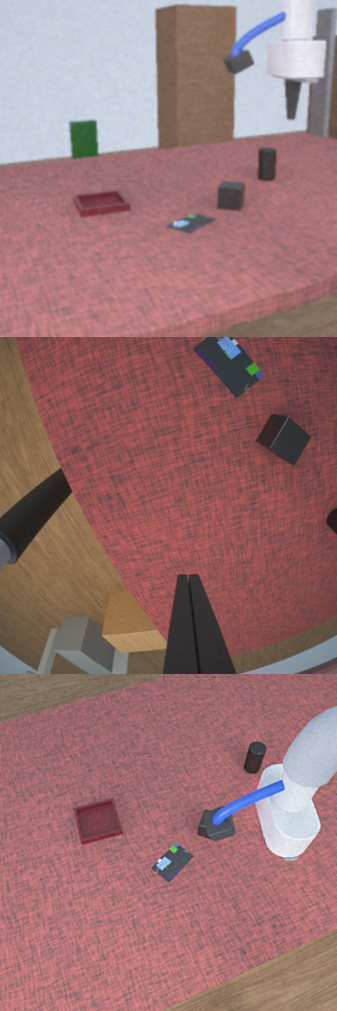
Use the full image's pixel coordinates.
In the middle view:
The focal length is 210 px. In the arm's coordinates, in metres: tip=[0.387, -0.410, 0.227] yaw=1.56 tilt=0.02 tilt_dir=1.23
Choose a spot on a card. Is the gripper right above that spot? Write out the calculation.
Card: at (229, 363)
Where the gripper would land: (172, 469)
Offset right in the picture ≈ 0.072 m
Offset up in the picture ≈ 0.146 m
Picture right, in the arm's axes = (cos(yaw), sin(yaw)) = (cos(1.56), sin(1.56)) = (0.011, 1.000)
Picture up, in the arm's axes = (-sin(yaw), cos(yaw)) = (-1.000, 0.011)
Move = offset right × picture right + offset up × picture up = 0.072 × (0.011, 1.000) + 0.146 × (-1.000, 0.011) = (-0.145, 0.074) m
Goal = tip + move = (0.387, -0.410) + (-0.145, 0.074) = (0.242, -0.336) m
Distance to move = √((-0.145)² + 0.074²) = 0.163 m
Lined up (within 0.02 m)? 0.163 ≥ 0.02, so no
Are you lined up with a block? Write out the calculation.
Block: at (283, 438)
Where the gripper would land: (172, 469)
Offset right in the picture ≈ 0.132 m
Offset up in the picture ≈ 0.056 m
Picture right, in the arm's axes = (cos(yaw), sin(yaw)) = (cos(1.56), sin(1.56)) = (0.011, 1.000)
Picture up, in the arm's axes = (-sin(yaw), cos(yaw)) = (-1.000, 0.011)
Move = offset right × picture right + offset up × picture up = 0.132 × (0.011, 1.000) + 0.056 × (-1.000, 0.011) = (-0.055, 0.133) m
Goal = tip + move = (0.387, -0.410) + (-0.055, 0.133) = (0.332, -0.277) m
Distance to move = √((-0.055)² + 0.133²) = 0.144 m
Lined up (within 0.02 m)? 0.144 ≥ 0.02, so no
